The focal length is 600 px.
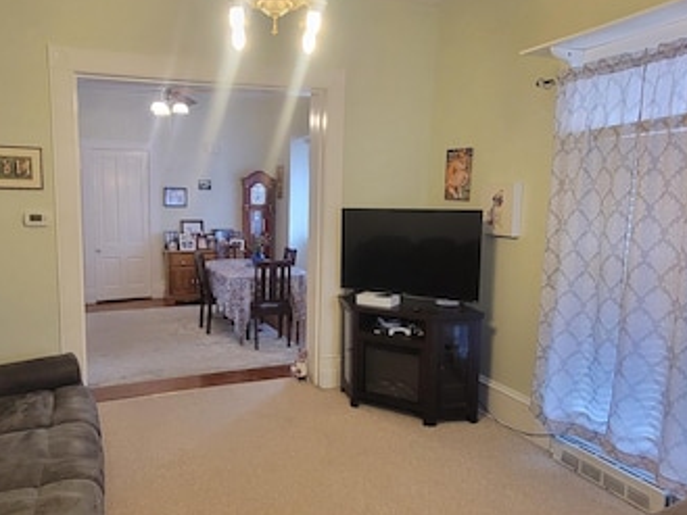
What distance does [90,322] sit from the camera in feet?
21.5

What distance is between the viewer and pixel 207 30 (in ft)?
12.6

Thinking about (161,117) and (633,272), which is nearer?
(633,272)

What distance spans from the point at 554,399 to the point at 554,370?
0.16m

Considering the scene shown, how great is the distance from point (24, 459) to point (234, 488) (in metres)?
1.03

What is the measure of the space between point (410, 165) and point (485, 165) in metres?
0.69

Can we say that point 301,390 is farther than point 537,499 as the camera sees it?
Yes

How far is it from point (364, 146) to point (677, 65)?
2.12 m

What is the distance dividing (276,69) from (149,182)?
441cm

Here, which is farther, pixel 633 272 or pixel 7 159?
pixel 7 159

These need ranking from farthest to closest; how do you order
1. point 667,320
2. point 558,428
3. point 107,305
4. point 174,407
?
point 107,305
point 174,407
point 558,428
point 667,320

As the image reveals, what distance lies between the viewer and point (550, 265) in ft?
11.1

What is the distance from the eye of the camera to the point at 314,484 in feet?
9.69

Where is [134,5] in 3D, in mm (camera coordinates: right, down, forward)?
(-1295, -1559, 3654)

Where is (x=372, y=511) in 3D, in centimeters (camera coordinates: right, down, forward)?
(13, 116, 272)

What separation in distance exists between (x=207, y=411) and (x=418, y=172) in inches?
91.5

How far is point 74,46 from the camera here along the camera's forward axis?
353 centimetres

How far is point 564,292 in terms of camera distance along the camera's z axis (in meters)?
3.28

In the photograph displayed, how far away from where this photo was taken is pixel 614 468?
2999 mm

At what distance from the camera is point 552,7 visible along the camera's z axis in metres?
3.49

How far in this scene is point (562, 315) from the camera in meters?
3.30

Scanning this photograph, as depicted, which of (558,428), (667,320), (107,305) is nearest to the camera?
(667,320)

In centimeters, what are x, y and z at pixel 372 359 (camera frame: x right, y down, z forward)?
(19, 69, 405)
